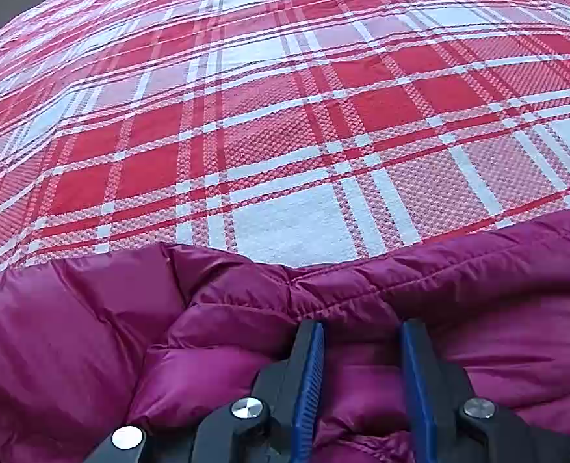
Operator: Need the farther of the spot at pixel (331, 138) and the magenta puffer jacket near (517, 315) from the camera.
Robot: The spot at pixel (331, 138)
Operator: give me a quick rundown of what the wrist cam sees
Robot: A shiny magenta quilted fabric item, like a puffer jacket, fills the lower part of the view with two dark gripper fingers over it. Behind it is a red and white checked cloth.
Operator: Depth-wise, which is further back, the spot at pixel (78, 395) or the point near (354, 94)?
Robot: The point near (354, 94)
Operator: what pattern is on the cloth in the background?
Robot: It has a plaid check pattern of crossing stripes.
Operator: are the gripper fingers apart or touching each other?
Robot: apart
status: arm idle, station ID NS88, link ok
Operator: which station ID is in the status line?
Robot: NS88
